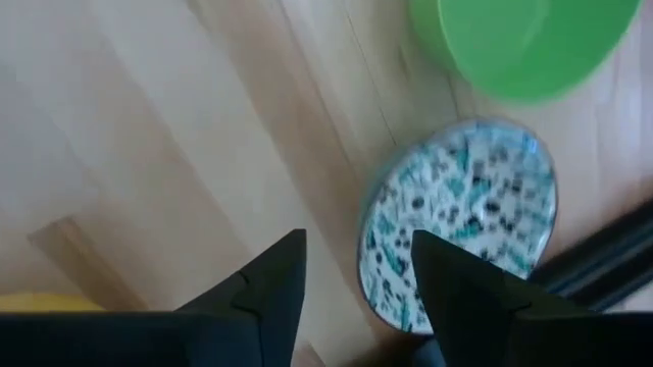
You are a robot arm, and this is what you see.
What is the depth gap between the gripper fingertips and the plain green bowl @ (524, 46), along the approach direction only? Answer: Approximately 11.6 centimeters.
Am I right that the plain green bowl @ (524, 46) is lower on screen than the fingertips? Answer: No.
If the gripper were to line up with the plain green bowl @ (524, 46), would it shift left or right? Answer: For the plain green bowl @ (524, 46), it's right.
